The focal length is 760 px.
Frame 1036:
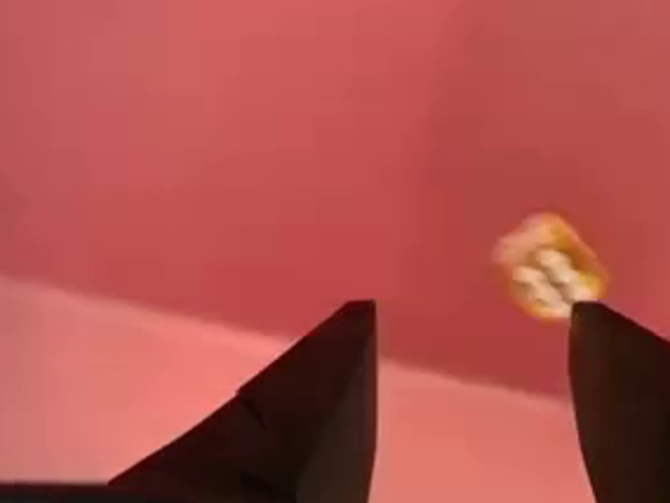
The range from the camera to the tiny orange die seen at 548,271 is 156 mm.
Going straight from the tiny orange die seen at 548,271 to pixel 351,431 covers 87 mm.
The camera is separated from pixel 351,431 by 82 mm.
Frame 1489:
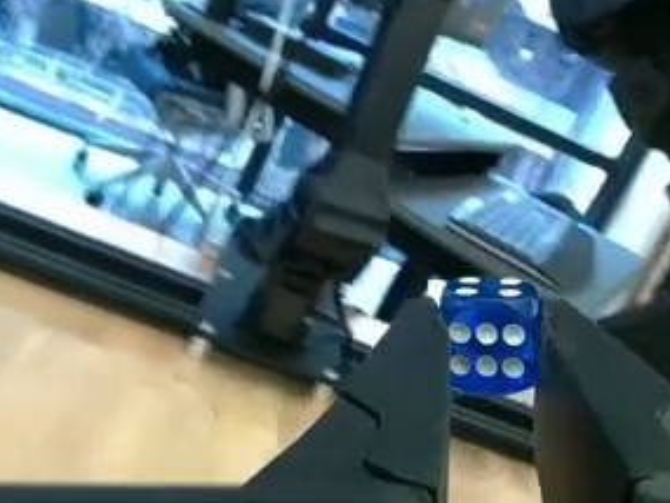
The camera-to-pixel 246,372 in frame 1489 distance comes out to 626 mm.
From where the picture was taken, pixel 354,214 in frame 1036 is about 159 mm away.
